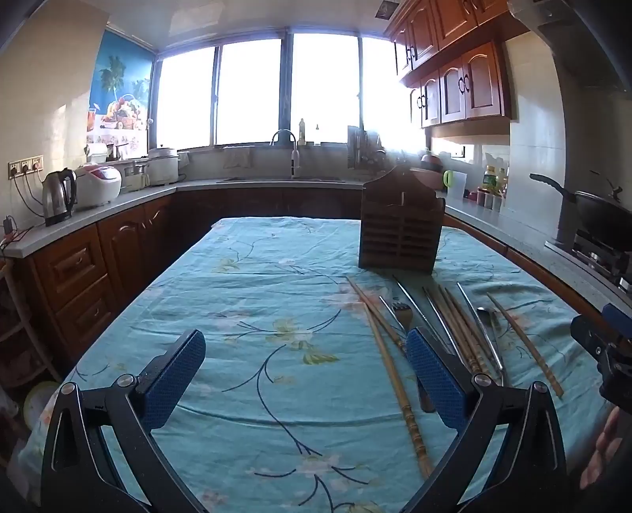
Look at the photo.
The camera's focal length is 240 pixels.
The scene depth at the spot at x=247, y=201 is 141.1 cm.
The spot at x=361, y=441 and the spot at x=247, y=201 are 141.4 cm apart.
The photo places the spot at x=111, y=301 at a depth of 82.7 cm.
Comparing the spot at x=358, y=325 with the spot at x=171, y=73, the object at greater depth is the spot at x=171, y=73.
